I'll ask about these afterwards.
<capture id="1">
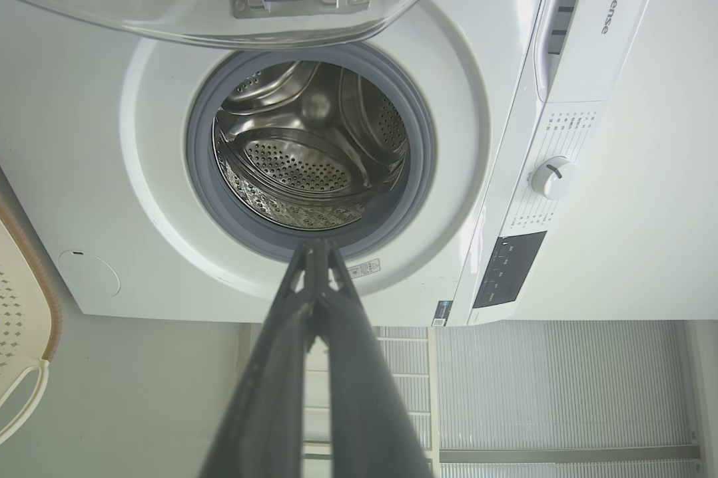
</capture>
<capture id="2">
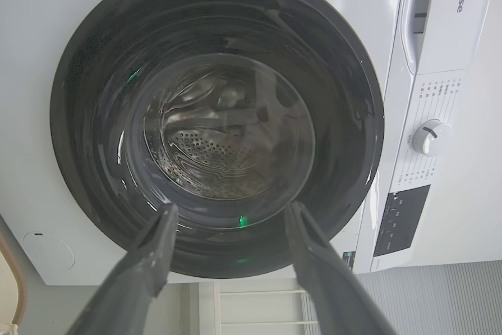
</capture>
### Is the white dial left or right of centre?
right

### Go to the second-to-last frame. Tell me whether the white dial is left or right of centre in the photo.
right

